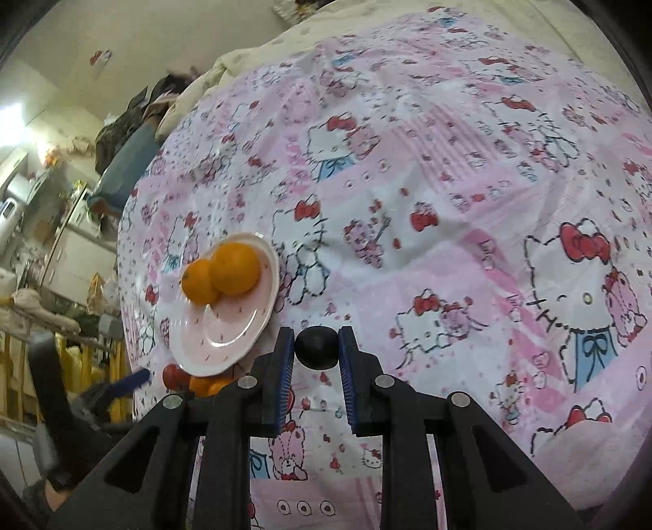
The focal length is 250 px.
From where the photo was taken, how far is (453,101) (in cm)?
22.8

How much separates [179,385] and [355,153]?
390 mm

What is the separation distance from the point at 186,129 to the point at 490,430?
0.837 m

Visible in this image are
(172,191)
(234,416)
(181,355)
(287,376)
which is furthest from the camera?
(172,191)

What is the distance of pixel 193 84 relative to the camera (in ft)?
2.336

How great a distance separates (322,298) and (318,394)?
0.093 metres

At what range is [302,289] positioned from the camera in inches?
10.19

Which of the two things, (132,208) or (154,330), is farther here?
(132,208)

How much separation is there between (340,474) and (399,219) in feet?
0.773

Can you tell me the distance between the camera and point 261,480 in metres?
0.182

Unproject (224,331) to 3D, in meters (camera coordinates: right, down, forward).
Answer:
(-0.116, 0.076, 0.299)

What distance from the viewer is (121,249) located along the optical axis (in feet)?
1.569

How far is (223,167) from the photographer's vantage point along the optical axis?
1.524 feet

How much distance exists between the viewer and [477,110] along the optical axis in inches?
8.26

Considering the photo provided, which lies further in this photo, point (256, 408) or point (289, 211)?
point (289, 211)

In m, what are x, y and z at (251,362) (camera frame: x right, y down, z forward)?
(-0.071, 0.100, 0.260)

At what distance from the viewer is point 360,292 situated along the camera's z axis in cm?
23.3

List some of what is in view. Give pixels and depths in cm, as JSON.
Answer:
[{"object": "dark grape", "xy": [317, 346], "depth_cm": 11.2}]
